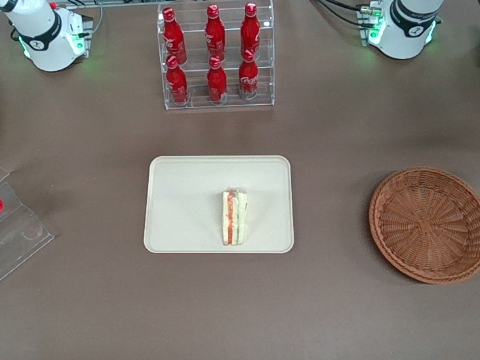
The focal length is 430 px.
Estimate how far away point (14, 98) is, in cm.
128.2
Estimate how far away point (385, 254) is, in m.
1.03
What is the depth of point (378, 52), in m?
1.27
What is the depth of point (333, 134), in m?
1.19
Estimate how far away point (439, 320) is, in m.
0.99
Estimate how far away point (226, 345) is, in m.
0.99
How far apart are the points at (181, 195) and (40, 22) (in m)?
0.60
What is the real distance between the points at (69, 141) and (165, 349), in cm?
62.0
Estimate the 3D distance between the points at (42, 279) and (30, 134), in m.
0.42
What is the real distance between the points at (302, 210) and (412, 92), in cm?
47.6
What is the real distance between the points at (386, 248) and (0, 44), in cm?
126.8
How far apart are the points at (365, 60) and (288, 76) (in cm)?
23.2
